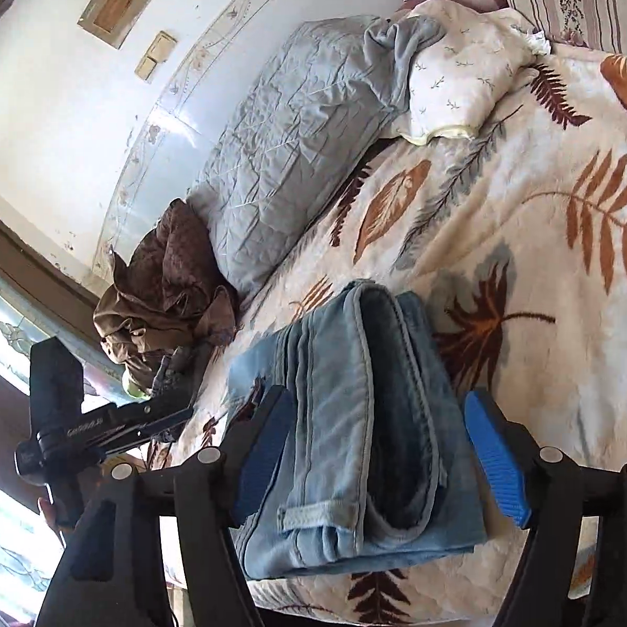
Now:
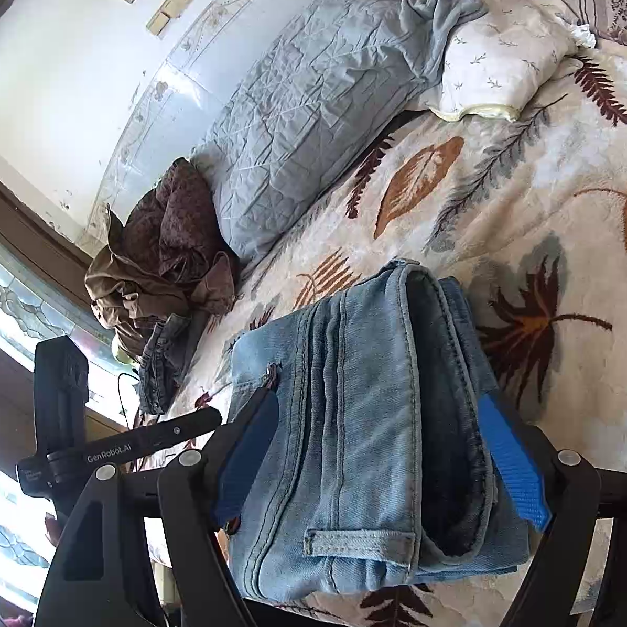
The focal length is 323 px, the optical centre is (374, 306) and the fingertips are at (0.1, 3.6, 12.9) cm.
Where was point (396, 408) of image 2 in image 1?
[353, 404]
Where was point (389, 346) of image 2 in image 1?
[348, 353]
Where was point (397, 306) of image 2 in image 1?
[352, 319]
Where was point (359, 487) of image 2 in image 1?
[321, 470]
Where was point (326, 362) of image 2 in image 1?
[298, 371]
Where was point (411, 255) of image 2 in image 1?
[380, 275]
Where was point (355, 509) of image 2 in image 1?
[317, 488]
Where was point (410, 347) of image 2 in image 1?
[364, 353]
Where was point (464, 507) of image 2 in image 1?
[416, 488]
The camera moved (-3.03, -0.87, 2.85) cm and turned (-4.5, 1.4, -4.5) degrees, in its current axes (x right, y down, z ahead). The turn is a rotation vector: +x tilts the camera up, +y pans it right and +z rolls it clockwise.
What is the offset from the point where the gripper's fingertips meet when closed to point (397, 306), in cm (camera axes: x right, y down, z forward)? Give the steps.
In image 1: (352, 319)
Lens distortion: small
Corrected for the turn = (352, 319) rotated by (4.5, -1.4, 4.5) degrees = (344, 292)
Shift in x = 344 - 397 = -53 px
Pixels from centre = 344 - 374 = -30 px
Depth = (focal length × move right - pixels from centre × move ahead) / shift = (323 × (-3.03) - (-30) × 2.85) / (-53) = (-978.69 - (-85.5)) / (-53) = -893.19 / (-53) = 16.9 cm
Right of the camera = (x - centre x) × depth / focal length = (397 - 374) × 16.9 / 323 = 1.2 cm
Down from the camera = (y - centre y) × depth / focal length = (306 - 306) × 16.9 / 323 = 0.0 cm
Offset = (right, down, depth) - fingertips = (1.2, 0.0, 16.9) - (0.1, 3.6, 12.9) = (1.1, -3.6, 4.0) cm
Between the fingers? no
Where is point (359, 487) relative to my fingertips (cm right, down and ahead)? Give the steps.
In image 1: (321, 470)
Lens distortion: too large to triangulate
Estimated depth ≈ 12.1 cm
Right of the camera ≈ -0.6 cm
Down from the camera ≈ 7.6 cm
Offset = (right, down, depth) - fingertips = (-0.6, 7.6, 12.1) - (0.1, 3.6, 12.9) = (-0.7, 4.0, -0.8) cm
Between the fingers? no
